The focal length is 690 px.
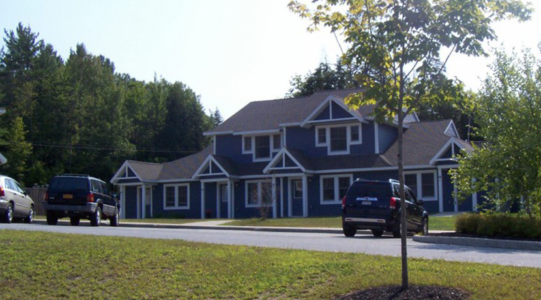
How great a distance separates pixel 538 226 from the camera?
19.2 metres

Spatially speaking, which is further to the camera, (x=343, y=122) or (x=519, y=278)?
(x=343, y=122)

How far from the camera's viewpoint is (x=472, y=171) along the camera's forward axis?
21.8 meters

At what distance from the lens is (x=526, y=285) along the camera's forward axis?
965cm

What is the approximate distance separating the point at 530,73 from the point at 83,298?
16394mm

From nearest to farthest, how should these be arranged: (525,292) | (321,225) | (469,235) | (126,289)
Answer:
(525,292)
(126,289)
(469,235)
(321,225)

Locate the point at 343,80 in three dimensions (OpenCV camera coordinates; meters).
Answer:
(7.46, -7.06, 69.81)

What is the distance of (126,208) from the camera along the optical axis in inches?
1885

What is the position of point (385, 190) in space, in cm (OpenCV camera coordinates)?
(369, 129, 2202)

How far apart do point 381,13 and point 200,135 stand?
65.6 m

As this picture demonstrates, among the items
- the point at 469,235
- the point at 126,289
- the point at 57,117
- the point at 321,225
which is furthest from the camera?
the point at 57,117

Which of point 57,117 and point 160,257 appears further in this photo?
point 57,117

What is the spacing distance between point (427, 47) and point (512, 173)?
13.1 metres

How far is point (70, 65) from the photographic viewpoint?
7062 centimetres

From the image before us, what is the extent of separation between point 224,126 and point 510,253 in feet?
99.6

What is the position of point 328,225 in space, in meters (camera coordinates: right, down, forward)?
(2.60, 3.36, 30.64)

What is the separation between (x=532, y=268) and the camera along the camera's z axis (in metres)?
11.5

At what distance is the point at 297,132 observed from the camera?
4194 centimetres

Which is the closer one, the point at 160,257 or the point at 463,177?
the point at 160,257

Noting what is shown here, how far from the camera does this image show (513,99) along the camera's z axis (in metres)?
21.7

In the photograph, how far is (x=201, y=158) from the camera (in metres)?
47.2

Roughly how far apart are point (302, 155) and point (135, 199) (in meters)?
13.5

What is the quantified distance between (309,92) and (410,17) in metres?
60.7
